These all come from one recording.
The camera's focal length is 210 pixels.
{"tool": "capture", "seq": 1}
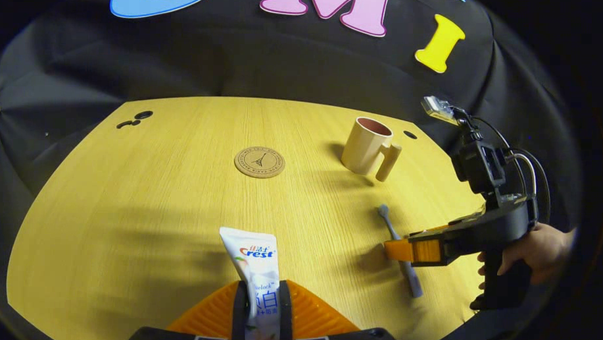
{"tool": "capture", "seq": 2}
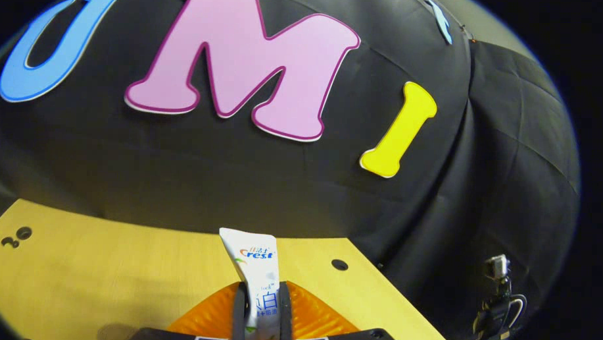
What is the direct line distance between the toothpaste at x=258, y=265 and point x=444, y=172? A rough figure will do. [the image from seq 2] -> ~33 inches
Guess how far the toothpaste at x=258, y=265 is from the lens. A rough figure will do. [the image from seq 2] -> ~5 inches
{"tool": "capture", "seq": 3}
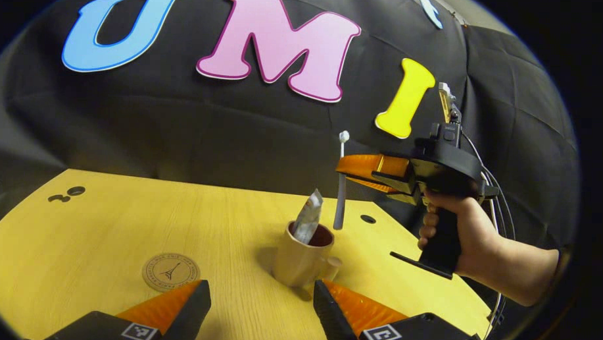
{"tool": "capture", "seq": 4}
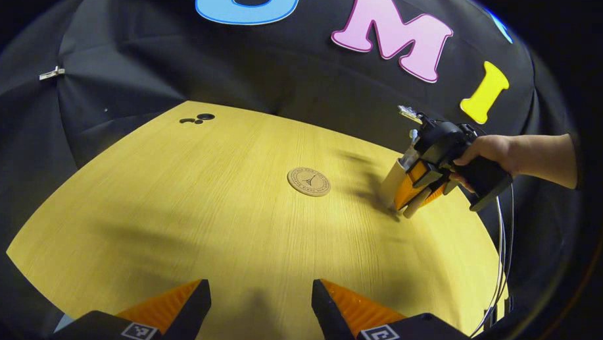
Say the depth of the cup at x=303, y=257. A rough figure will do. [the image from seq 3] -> ~11 inches
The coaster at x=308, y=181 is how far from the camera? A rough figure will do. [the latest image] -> ~17 inches
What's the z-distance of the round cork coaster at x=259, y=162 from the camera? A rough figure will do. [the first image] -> ~15 inches
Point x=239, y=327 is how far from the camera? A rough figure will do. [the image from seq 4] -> ~6 inches
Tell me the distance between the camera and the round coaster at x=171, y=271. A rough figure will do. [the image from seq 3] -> ~9 inches
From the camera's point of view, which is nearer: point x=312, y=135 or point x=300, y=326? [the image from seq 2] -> point x=300, y=326
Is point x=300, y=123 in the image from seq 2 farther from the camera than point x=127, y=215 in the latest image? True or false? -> true
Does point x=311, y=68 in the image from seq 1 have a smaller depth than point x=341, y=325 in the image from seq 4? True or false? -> false
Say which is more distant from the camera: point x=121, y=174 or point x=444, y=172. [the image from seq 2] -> point x=444, y=172
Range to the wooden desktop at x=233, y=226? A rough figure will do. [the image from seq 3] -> ~16 inches
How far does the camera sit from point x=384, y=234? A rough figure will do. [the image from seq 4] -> ~14 inches
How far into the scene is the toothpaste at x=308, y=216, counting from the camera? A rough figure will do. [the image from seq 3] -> ~11 inches
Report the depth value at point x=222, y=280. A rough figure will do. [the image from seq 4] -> ~8 inches
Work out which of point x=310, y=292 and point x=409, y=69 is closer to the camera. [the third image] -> point x=310, y=292
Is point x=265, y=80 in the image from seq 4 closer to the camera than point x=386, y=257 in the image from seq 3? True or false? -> false
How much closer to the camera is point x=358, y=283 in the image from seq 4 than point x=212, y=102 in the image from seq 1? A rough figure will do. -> 12 inches
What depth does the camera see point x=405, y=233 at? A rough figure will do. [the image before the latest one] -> ~24 inches
